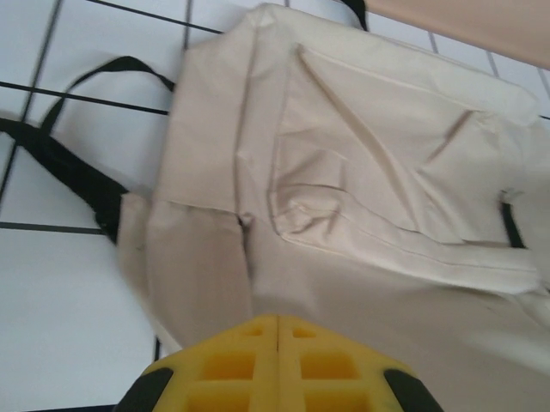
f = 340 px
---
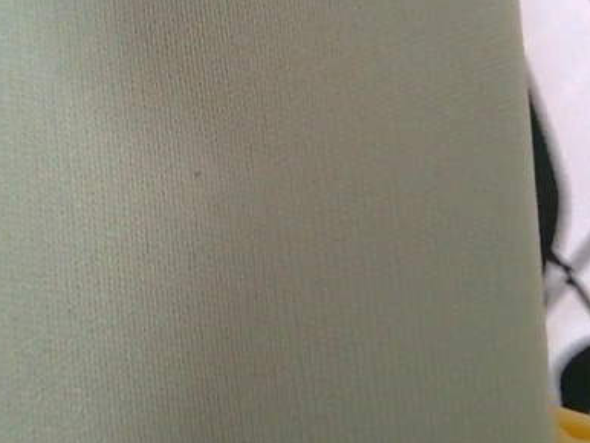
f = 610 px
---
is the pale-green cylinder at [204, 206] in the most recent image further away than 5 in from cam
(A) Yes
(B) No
B
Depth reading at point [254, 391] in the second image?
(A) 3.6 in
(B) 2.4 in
B
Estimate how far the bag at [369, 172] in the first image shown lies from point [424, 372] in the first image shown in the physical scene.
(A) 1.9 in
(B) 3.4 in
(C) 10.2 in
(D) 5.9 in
D
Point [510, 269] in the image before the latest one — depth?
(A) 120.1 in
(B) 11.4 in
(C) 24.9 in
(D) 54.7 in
B
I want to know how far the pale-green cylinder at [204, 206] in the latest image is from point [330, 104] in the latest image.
0.7 in.
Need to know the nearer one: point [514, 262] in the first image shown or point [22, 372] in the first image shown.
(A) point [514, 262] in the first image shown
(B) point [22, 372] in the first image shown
B
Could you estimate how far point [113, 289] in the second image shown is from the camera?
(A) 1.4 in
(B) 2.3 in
B
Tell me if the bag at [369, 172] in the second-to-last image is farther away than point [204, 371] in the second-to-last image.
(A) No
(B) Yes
B
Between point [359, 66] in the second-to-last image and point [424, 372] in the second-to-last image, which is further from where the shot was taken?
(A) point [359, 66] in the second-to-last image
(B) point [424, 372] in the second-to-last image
A
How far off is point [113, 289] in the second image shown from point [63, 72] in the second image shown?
0.9 in.
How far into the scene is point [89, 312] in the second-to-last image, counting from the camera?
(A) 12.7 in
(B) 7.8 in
B
